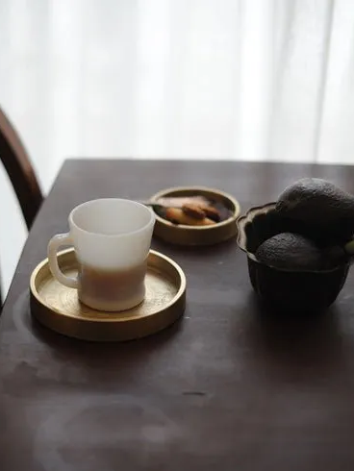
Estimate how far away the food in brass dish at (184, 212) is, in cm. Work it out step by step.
Opposite edges: (145, 202), (223, 219)
Actual span ≈ 9.7 cm
Apparent span = √((223 − 145)² + (219 − 202)²) = 80 px
Focal length ≈ 870 px
Depth = focal length × actual span / apparent span = 870 × 9.7 / 80 = 105.5 cm
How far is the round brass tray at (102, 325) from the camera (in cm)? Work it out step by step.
Opposite edges: (29, 294), (185, 296)
Actual span ≈ 15.9 cm
Apparent span = √((185 − 29)² + (296 − 294)²) = 156 px
Depth = focal length × actual span / apparent span = 870 × 15.9 / 156 = 88.7 cm
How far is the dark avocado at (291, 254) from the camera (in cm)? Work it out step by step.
Opposite edges: (255, 255), (327, 261)
Actual span ≈ 7.2 cm
Apparent span = √((327 − 255)² + (261 − 255)²) = 72 px
Depth = focal length × actual span / apparent span = 870 × 7.2 / 72 = 87.0 cm
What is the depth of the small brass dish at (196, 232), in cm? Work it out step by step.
Opposite edges: (155, 215), (240, 215)
Actual span ≈ 10.2 cm
Apparent span = 240 − 155 = 85 px
Depth = focal length × actual span / apparent span = 870 × 10.2 / 85 = 104.4 cm
